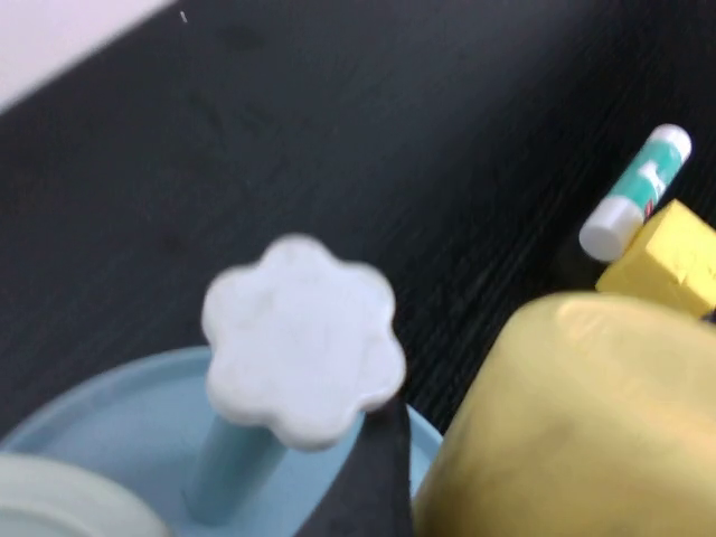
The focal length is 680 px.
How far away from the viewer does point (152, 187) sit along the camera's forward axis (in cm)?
28.0

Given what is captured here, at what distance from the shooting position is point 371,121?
0.340 metres

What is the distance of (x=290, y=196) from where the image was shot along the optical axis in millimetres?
301

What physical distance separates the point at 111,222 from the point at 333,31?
0.567ft

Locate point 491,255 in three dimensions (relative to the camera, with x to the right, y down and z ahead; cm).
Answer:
(6.0, -0.9, 31.3)

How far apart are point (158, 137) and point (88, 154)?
31 millimetres

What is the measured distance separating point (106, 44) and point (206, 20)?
0.179ft

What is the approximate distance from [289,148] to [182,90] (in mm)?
55

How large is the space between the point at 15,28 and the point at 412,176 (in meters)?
0.178

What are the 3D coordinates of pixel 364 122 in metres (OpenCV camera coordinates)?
(0.002, -0.076, 0.338)

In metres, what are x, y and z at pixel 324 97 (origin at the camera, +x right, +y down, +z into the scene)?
(-0.018, -0.089, 0.342)

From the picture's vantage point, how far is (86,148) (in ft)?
0.913

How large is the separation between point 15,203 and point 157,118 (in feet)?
0.242

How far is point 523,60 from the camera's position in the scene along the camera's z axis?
1.302 ft

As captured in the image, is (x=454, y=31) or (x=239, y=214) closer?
(x=239, y=214)

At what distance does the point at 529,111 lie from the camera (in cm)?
37.4

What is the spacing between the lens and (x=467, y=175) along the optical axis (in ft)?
1.107

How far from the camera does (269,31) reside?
35.4 cm

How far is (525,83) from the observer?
1.268ft

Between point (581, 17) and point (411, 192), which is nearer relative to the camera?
point (411, 192)
